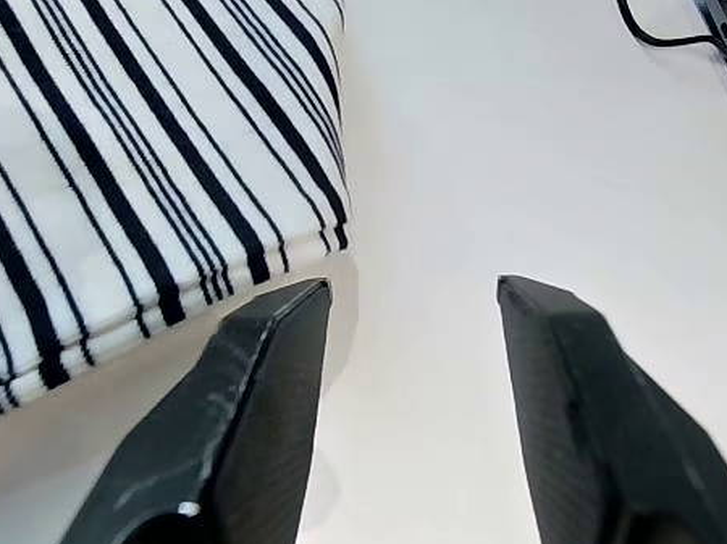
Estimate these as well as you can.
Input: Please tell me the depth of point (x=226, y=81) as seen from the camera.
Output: Depth: 15.0 cm.
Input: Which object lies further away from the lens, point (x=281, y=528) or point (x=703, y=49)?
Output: The more distant is point (x=703, y=49).
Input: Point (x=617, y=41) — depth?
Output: Point (x=617, y=41) sits about 30.9 cm away.
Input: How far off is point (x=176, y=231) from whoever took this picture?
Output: 12.8 cm from the camera.
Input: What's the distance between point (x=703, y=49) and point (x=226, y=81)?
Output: ~42.8 cm
